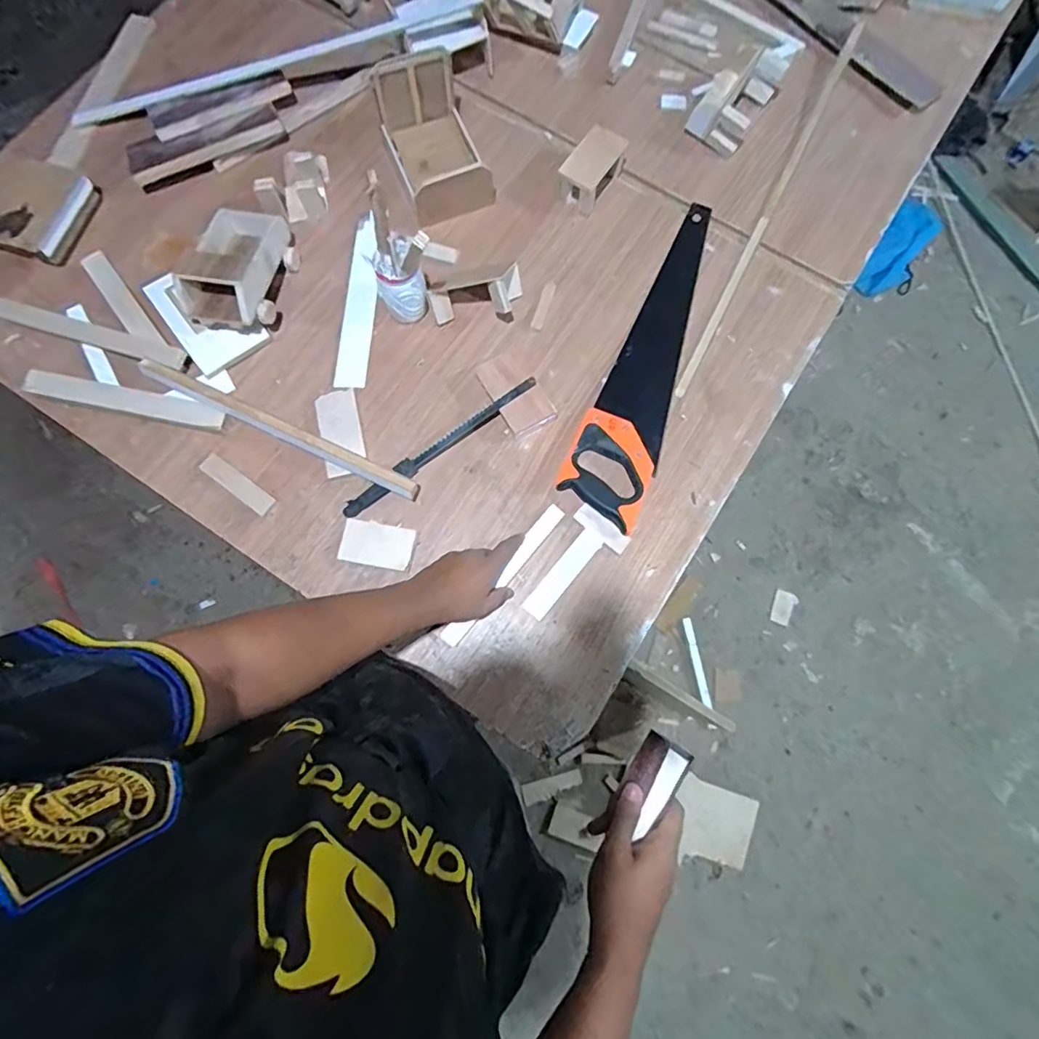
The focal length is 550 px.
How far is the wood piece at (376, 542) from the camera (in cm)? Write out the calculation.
Endpoints: (341, 538), (412, 552)
Physical size ≈ 9.4 cm
Apparent size = sqrt((412 - 341)^2 + (552 - 538)^2) = 72 px
Depth = focal length * physical size / apparent size = 550 * 9.4 / 72 = 71.8 cm
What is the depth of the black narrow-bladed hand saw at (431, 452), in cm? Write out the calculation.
Endpoints: (343, 513), (536, 381)
Physical size ≈ 31.4 cm
Apparent size = sqrt((536 - 343)^2 + (513 - 381)^2) = 234 px
Depth = focal length * physical size / apparent size = 550 * 31.4 / 234 = 73.8 cm
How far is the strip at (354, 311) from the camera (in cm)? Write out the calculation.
Endpoints: (370, 212), (346, 388)
Physical size ≈ 26.0 cm
Apparent size = sqrt((370 - 346)^2 + (388 - 212)^2) = 178 px
Depth = focal length * physical size / apparent size = 550 * 26.0 / 178 = 80.3 cm
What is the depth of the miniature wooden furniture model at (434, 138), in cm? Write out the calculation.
Endpoints: (401, 56), (459, 217)
Physical size ≈ 25.0 cm
Apparent size = sqrt((459 - 401)^2 + (217 - 56)^2) = 171 px
Depth = focal length * physical size / apparent size = 550 * 25.0 / 171 = 80.4 cm
